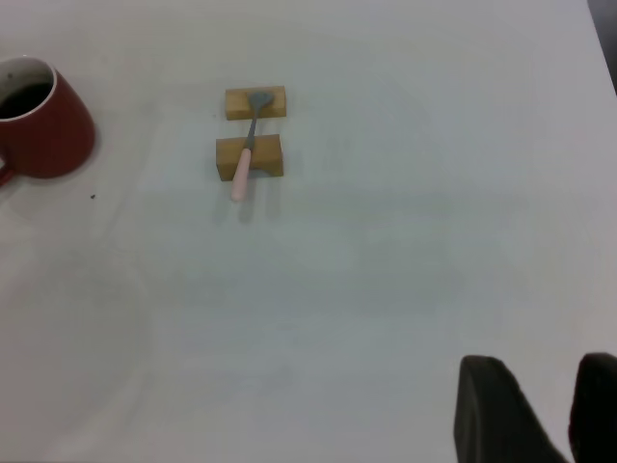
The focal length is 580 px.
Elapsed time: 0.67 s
Tell me which of point (302, 378) and point (269, 176) sits nearer to the lens.
point (302, 378)
Need to know the nearer one: point (390, 143) or point (576, 294).
point (576, 294)
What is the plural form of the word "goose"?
The plural of "goose" is "geese".
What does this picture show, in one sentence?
A small utensil with a pink handle and grey head rests on two wooden blocks on a pale surface, with a dark red mug at the left edge.
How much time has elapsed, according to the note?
0.67 s
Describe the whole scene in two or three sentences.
A mostly empty, pale, slightly shiny surface fills the view. Near the top left, a pink-handled utensil lies across two brown wooden blocks, and a dark red mug is partly cut off at the left edge. The black tips of a gripper show at the bottom right.
